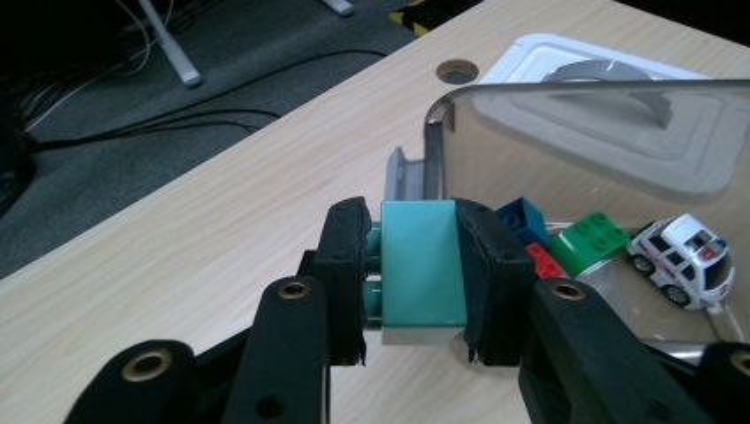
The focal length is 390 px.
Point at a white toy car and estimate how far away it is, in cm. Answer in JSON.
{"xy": [683, 257], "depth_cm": 25.6}
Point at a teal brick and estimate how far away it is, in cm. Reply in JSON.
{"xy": [421, 264], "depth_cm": 9.5}
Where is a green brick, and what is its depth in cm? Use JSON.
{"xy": [591, 239], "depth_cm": 28.6}
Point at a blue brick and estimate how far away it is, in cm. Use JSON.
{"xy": [526, 216], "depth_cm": 29.1}
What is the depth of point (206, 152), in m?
1.33
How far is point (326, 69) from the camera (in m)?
1.54
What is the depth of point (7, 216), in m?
1.26
